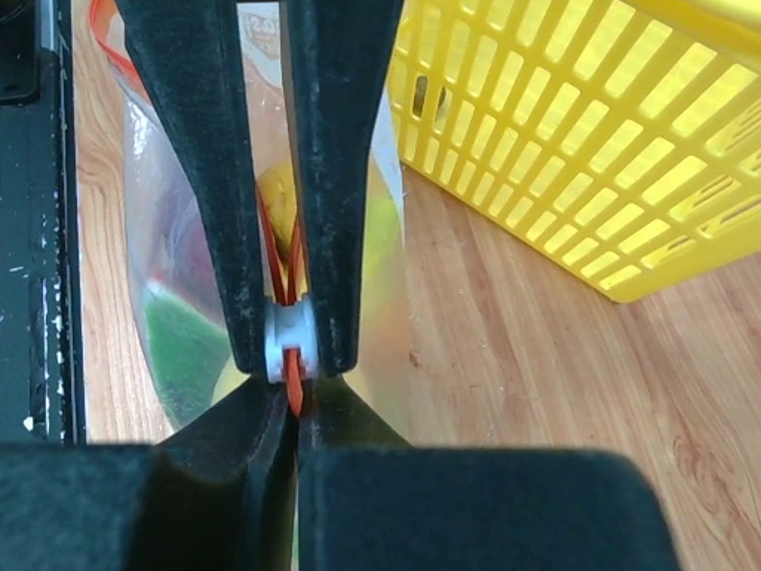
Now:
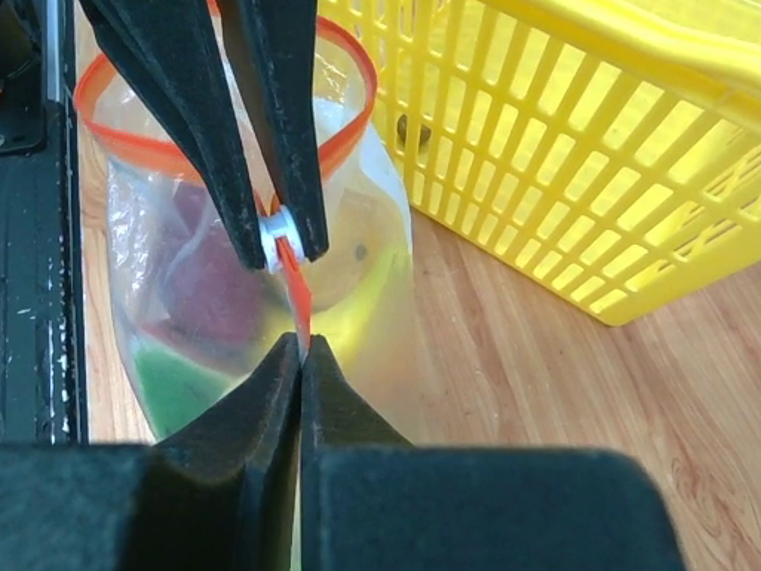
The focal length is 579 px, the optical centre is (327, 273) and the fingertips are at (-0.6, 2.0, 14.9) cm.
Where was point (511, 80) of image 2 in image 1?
[547, 41]
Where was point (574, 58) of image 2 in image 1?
[622, 16]
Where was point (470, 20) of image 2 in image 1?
out of view
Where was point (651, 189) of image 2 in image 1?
[684, 161]
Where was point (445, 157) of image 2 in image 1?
[464, 124]
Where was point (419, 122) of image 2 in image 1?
[440, 85]
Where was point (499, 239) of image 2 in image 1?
[512, 211]
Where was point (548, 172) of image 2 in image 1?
[574, 141]
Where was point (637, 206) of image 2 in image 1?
[665, 179]
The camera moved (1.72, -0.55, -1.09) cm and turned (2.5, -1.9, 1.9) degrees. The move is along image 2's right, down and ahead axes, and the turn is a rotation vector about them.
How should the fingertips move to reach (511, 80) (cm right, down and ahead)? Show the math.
In image 1: (547, 41)
Lens distortion: small
Corrected for the turn = (547, 41) rotated by (-2.5, 1.9, -1.9) degrees = (558, 60)
Shift in x = 558 − 511 = 47 px
Pixels from centre = 558 − 327 = 231 px
Depth = (focal length × move right − pixels from centre × move ahead) ÷ shift = (579 × 1.72 − 231 × (-1.09)) ÷ 47 = (995.88 − (-251.79)) ÷ 47 = 1247.67 ÷ 47 = 26.5 cm
Right of the camera = (x − centre x) × depth ÷ focal length = (511 − 327) × 26.5 ÷ 579 = 8.4 cm
Down from the camera = (y − centre y) × depth ÷ focal length = (80 − 273) × 26.5 ÷ 579 = -8.8 cm
From the fingertips = (right, down, depth) − fingertips = (8.4, -8.8, 26.5) − (-0.6, 2.0, 14.9) = (9.0, -10.8, 11.6) cm
Between the fingers? no
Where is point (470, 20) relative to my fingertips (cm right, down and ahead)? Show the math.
In image 1: out of view, so can't triangulate
Depth by eye ≈ 24.8 cm
Right of the camera ≈ 6.2 cm
Down from the camera ≈ -11.0 cm
From the fingertips = (right, down, depth) − fingertips = (6.2, -11.0, 24.8) − (-0.6, 2.0, 14.9) = (6.8, -13.0, 9.9) cm
Between the fingers? no
